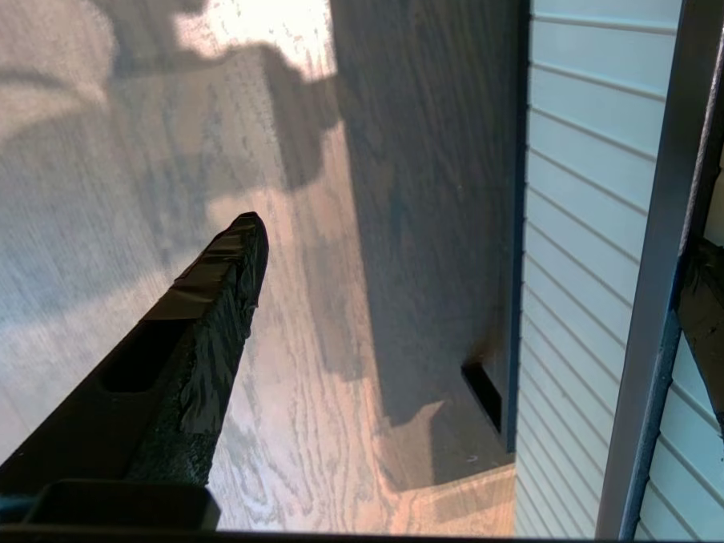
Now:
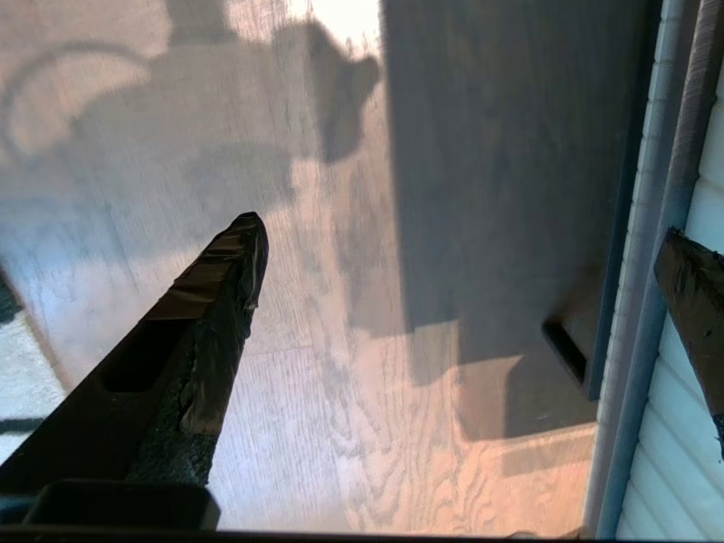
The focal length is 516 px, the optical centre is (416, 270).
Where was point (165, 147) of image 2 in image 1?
[7, 214]
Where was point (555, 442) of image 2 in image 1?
[489, 483]
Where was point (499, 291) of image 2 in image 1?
[411, 337]
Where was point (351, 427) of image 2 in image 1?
[266, 491]
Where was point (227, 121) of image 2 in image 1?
[80, 181]
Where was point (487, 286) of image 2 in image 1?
[397, 333]
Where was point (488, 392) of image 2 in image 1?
[412, 440]
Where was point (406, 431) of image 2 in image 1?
[327, 488]
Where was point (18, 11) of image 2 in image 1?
out of view
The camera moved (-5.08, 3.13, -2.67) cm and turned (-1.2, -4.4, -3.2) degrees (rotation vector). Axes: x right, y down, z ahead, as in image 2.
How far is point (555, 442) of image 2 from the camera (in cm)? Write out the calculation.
Match in image 1: (489, 483)
Lens distortion: small
Corrected for the turn = (489, 483) rotated by (1.2, 4.4, 3.2) degrees = (517, 478)
Shift in x = 517 - 555 = -38 px
Pixels from centre = 517 - 416 = 101 px
Depth = (focal length * move right - pixels from centre * move ahead) / shift = (516 * (-5.08) - 101 * (-2.67)) / (-38) = (-2621.28 - (-269.67)) / (-38) = -2351.61 / (-38) = 61.9 cm
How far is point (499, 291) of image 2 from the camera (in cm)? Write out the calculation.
Match in image 1: (411, 337)
Lens distortion: small
Corrected for the turn = (411, 337) rotated by (1.2, 4.4, 3.2) degrees = (447, 327)
Shift in x = 447 - 499 = -52 px
Pixels from centre = 447 - 416 = 31 px
Depth = (focal length * move right - pixels from centre * move ahead) / shift = (516 * (-5.08) - 31 * (-2.67)) / (-52) = (-2621.28 - (-82.77)) / (-52) = -2538.51 / (-52) = 48.8 cm
